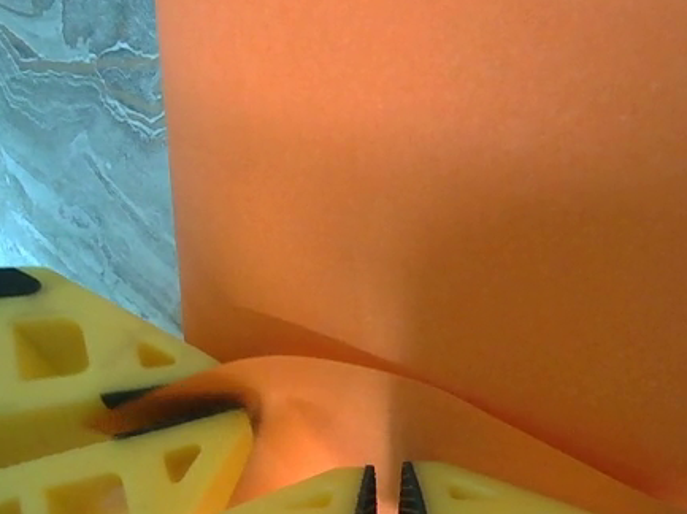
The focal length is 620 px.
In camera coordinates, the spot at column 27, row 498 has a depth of 3 inches.
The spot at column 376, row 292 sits 3 inches from the camera.
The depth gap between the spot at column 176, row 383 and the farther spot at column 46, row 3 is 1 inch.
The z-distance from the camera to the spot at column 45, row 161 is 6 inches.
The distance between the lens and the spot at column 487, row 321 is 3 inches.
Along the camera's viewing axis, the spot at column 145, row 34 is 4 inches out.
